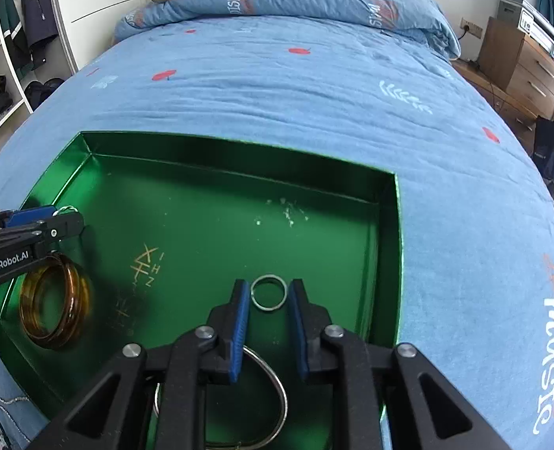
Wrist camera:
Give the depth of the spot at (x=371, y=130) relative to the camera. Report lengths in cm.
About 23 cm.
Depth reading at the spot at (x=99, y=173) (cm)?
About 19 cm.
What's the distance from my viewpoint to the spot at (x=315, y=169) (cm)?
About 16 cm.
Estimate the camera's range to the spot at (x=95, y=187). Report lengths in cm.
About 18 cm.
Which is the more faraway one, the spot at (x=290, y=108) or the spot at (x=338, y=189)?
The spot at (x=290, y=108).
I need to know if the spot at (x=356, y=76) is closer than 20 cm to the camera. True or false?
False.
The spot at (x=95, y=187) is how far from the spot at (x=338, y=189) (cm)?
About 21 cm.
